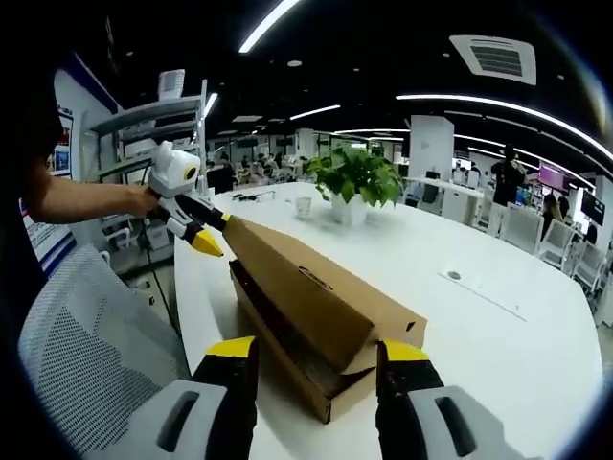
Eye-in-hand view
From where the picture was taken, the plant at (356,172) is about 64cm away.
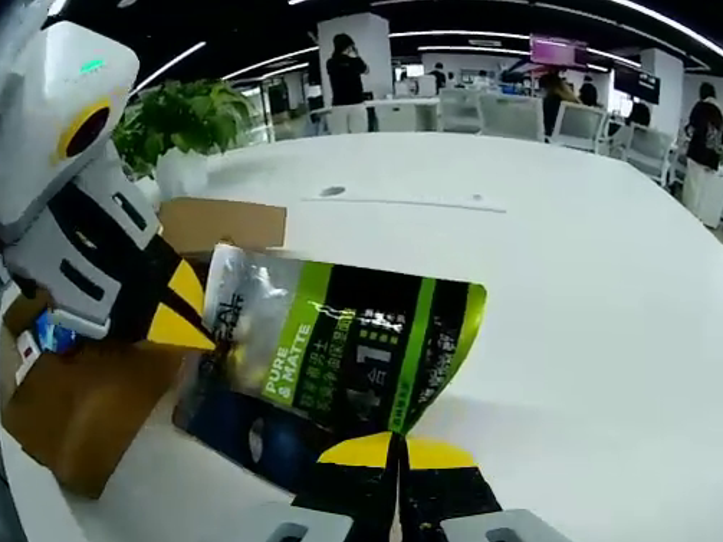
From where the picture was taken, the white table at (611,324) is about 17cm away.
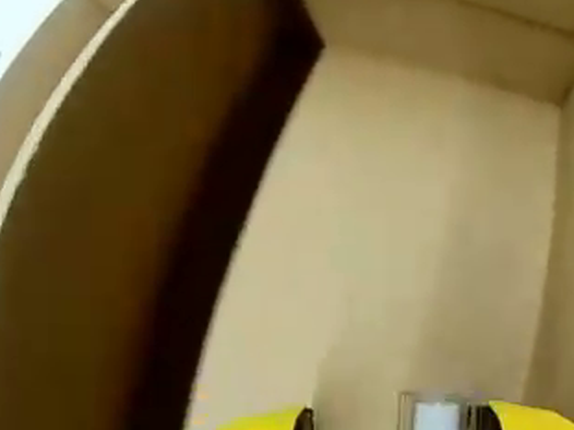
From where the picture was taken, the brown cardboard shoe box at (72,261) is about 10cm away.
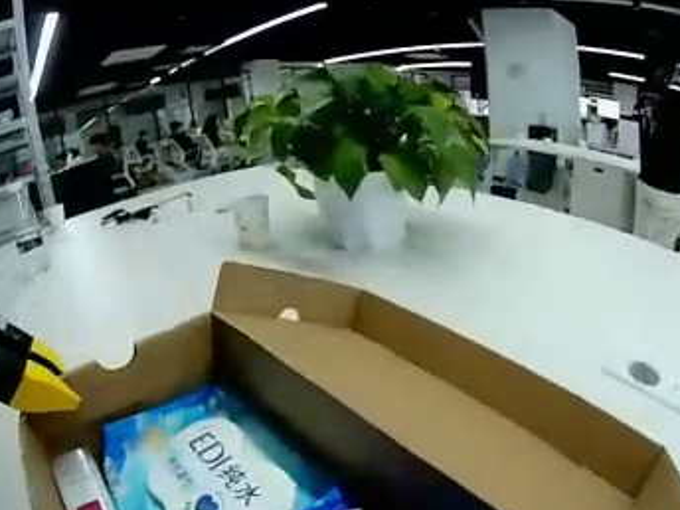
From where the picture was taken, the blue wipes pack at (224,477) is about 21cm away.
